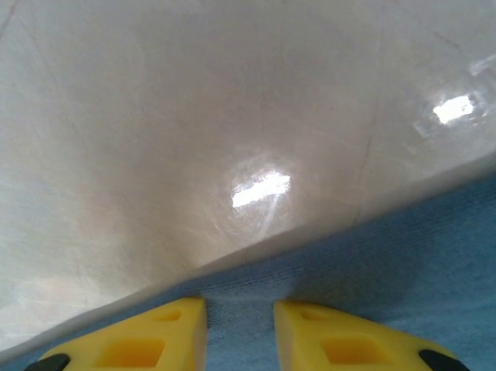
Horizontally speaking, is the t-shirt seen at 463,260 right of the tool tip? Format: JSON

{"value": true}

